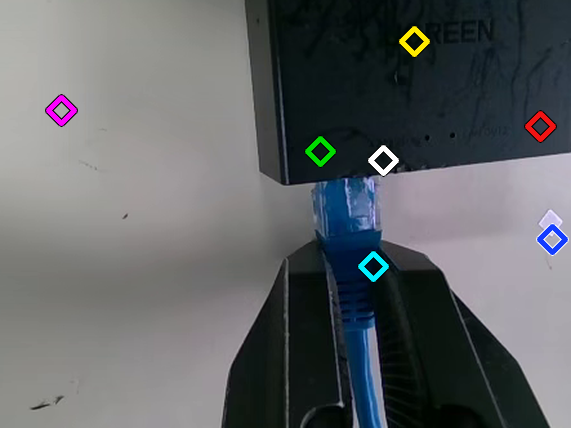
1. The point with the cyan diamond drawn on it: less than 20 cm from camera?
Yes
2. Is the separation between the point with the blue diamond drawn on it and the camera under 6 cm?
No
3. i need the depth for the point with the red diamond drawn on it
7.7 cm
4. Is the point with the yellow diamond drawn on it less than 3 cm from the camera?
No
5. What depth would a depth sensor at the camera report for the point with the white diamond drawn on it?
7.5 cm
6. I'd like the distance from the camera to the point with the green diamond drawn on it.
7.2 cm
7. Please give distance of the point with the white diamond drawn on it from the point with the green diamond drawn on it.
1.0 cm
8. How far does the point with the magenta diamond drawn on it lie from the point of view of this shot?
9.0 cm
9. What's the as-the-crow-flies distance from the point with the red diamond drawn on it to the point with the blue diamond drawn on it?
5.2 cm
